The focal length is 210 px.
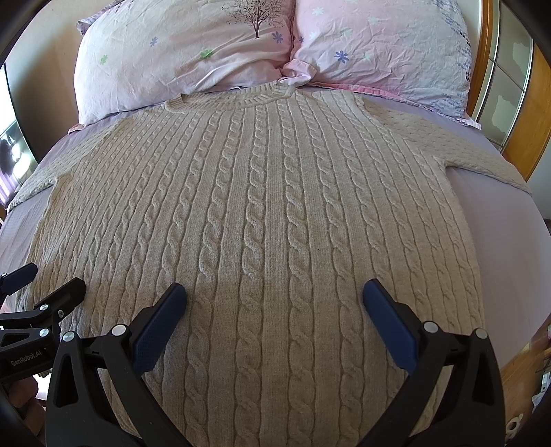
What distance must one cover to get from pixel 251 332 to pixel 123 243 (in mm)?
114

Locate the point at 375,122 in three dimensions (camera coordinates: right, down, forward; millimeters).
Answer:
(124, -127, 220)

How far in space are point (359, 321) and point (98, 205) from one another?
0.777 feet

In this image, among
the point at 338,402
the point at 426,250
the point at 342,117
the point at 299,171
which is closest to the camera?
the point at 338,402

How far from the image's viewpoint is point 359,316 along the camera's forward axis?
9.9cm

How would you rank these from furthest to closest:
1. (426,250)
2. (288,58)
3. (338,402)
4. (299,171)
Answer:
(288,58), (299,171), (426,250), (338,402)

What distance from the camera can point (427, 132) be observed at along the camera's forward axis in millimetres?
229

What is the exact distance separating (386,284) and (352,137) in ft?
0.518

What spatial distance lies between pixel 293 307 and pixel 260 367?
36mm

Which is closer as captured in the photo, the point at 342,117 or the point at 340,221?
the point at 340,221

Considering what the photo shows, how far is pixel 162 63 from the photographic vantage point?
0.258m

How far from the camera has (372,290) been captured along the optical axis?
0.096 meters

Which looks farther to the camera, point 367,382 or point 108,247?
point 108,247

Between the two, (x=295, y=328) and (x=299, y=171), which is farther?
(x=299, y=171)

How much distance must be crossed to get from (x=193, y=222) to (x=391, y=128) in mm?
249

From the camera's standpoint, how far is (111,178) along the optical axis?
0.591 ft

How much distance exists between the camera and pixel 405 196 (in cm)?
14.8

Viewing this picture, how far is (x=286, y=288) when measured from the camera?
0.364 feet

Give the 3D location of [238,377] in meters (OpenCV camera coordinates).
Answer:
(-0.018, 0.074, 0.083)

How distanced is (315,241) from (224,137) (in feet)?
0.495

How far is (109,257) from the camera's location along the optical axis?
12.2cm

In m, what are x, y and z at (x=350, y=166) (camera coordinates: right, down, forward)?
(0.065, -0.050, 0.170)

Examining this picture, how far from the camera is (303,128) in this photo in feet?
0.692
